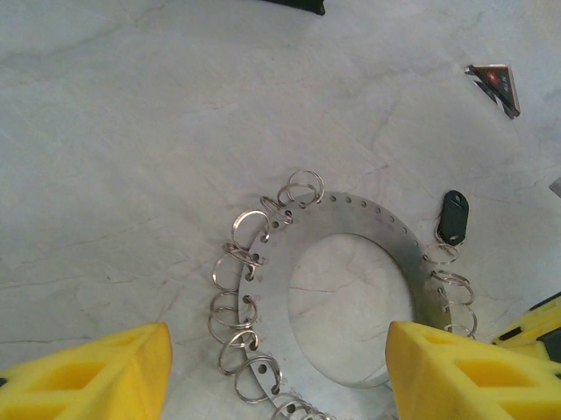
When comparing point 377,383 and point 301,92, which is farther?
point 301,92

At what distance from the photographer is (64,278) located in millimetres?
151

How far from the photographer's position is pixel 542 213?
304 mm

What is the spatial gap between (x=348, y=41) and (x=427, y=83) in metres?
0.083

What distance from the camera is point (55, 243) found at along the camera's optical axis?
154 millimetres

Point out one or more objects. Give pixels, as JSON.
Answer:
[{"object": "keyring", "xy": [368, 223]}]

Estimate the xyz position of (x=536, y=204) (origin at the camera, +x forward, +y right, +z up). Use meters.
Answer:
(0.305, 0.234, 0.006)

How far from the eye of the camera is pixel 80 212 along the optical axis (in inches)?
6.40

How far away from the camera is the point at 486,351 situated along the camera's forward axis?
0.072m

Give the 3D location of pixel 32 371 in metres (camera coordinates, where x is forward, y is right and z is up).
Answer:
(0.067, -0.048, -0.032)

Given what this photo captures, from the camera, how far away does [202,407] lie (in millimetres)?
154

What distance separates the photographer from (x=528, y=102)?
1.199 feet

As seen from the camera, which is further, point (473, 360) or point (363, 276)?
point (363, 276)

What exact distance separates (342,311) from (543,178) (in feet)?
0.875

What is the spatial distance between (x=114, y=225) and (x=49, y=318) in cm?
4.8

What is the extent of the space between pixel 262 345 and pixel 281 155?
113mm

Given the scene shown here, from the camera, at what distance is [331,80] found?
0.854ft
